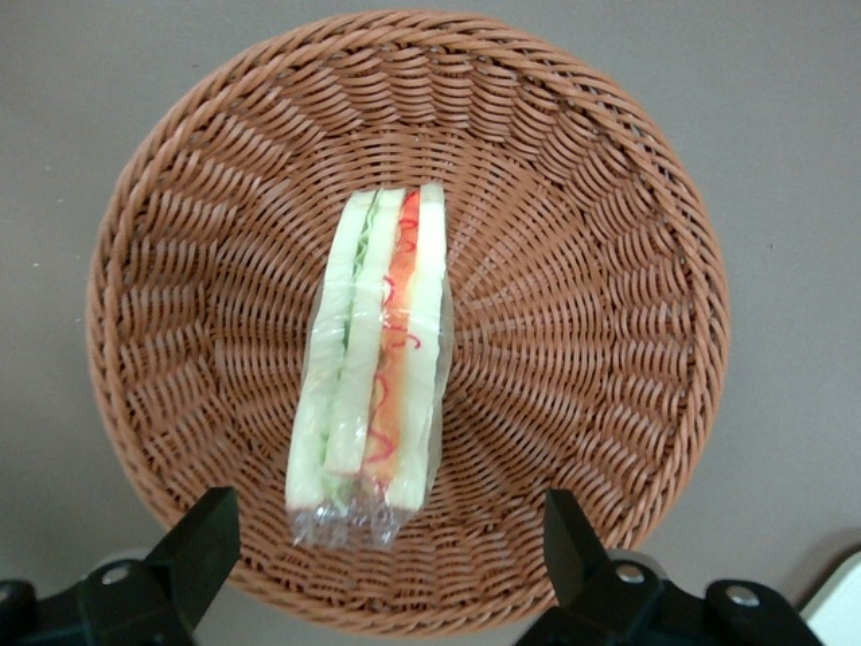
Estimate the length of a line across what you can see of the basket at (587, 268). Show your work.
Actual span ≈ 29.1 cm
Opposite edges: (88, 324), (728, 324)
Span in pixels = 728 − 88 = 640 px
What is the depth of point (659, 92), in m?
0.269
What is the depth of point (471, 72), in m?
0.227
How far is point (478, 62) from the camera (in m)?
0.222
